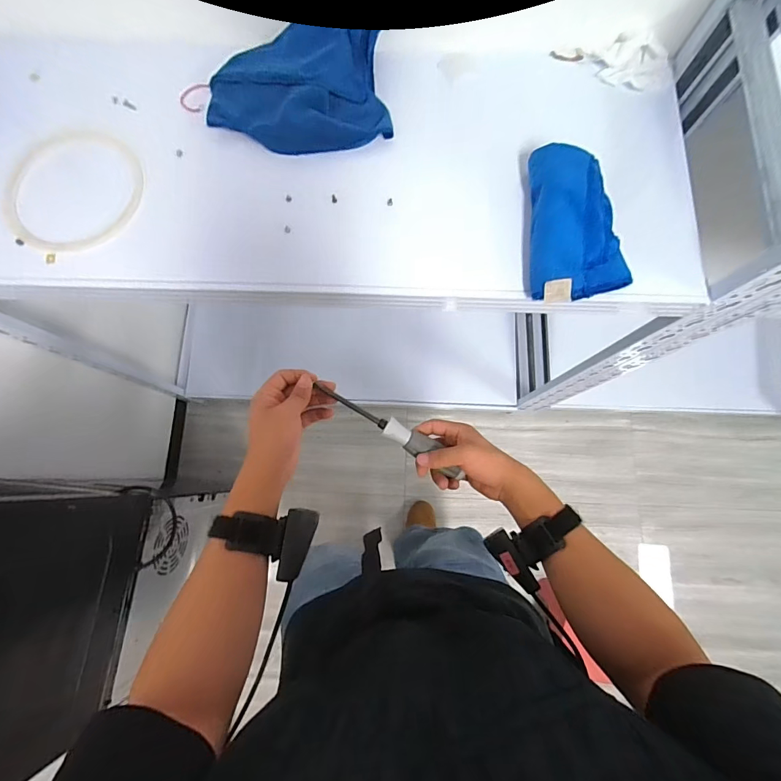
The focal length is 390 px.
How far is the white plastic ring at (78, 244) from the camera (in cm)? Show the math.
Edge pixels: (2, 196), (142, 196)
Real span ≈ 19.1 cm
Span in pixels = 142 − 2 = 140 px
Depth = focal length × real span / span in pixels = 390 × 19.1 / 140 = 53.2 cm
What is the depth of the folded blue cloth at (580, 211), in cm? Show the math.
Edge pixels: (542, 146), (584, 299)
Real span ≈ 20.1 cm
Span in pixels = √((584 − 542)² + (299 − 146)²) = 159 px
Depth = focal length × real span / span in pixels = 390 × 20.1 / 159 = 49.3 cm
